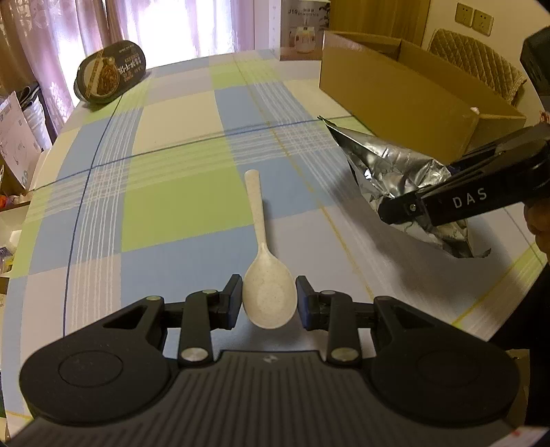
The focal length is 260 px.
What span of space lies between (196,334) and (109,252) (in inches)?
8.44

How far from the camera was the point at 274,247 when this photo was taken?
0.239 metres

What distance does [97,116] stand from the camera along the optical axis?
415 mm

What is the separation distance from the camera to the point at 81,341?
5.3cm

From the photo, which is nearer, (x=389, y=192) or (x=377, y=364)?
(x=377, y=364)

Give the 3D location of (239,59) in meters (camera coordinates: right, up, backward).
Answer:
(-0.085, 0.430, -0.591)

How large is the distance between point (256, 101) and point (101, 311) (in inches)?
15.66

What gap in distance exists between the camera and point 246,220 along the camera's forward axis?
0.847ft

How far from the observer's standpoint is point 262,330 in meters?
0.190

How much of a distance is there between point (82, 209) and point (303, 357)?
1.077 feet

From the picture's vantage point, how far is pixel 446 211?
0.118 metres

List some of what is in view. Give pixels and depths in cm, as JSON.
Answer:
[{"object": "cream speckled spoon", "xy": [268, 295], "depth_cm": 14.1}, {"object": "black oval food tub", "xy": [110, 72], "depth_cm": 42.4}, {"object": "checked tablecloth", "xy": [171, 206], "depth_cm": 27.0}, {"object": "tea bag", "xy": [388, 165], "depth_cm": 18.7}, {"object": "white product carton", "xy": [303, 31], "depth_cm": 52.1}]

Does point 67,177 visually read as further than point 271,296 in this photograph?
Yes

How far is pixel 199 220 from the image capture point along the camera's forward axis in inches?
10.13

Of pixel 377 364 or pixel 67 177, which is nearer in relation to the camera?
pixel 377 364

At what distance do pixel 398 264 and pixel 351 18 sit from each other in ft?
2.747

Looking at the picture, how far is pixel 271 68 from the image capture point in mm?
537

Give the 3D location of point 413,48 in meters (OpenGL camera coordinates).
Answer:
(0.307, 0.367, -0.399)
